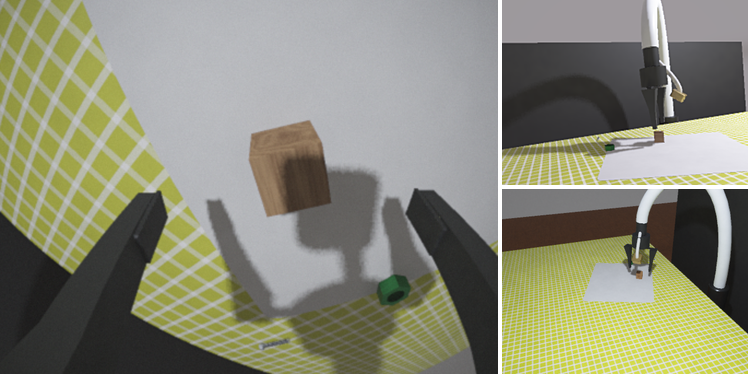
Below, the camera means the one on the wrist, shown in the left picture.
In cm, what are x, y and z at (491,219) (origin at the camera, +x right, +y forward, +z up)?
(20.2, 15.4, -2.8)

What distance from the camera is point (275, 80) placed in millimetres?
115

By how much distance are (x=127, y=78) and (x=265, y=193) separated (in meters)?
0.089

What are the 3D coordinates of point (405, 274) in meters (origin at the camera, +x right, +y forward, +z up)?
(0.129, 0.186, -0.073)

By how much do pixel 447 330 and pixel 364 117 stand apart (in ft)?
1.191

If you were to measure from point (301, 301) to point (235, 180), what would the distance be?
0.415ft

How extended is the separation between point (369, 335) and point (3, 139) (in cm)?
39.5

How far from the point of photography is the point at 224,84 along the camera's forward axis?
0.117m

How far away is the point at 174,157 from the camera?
139 millimetres

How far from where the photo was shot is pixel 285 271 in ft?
0.599

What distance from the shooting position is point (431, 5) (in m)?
0.086

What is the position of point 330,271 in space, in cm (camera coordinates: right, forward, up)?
(6.0, 18.2, -6.2)

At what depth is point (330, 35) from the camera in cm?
10.2

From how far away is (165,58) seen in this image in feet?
0.363

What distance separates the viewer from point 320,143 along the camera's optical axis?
100 millimetres

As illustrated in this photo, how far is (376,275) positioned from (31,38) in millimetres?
291

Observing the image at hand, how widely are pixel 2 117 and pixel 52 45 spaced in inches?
2.99

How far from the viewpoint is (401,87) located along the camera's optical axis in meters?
0.111
